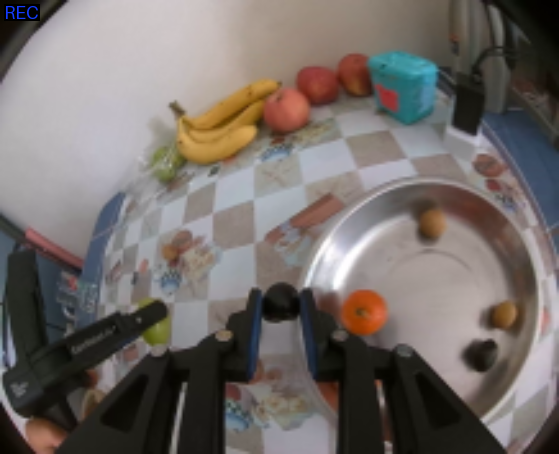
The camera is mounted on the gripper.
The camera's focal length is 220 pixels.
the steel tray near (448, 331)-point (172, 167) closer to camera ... the steel tray near (448, 331)
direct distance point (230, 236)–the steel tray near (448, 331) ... 26.2 centimeters
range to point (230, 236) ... 26.5 centimeters
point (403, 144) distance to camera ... 21.5 centimeters
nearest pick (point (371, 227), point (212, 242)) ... point (371, 227)
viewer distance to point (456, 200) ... 14.6 centimeters
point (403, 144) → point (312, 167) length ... 12.4 centimeters
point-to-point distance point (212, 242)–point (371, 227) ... 19.4 centimeters
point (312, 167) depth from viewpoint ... 25.4 centimeters
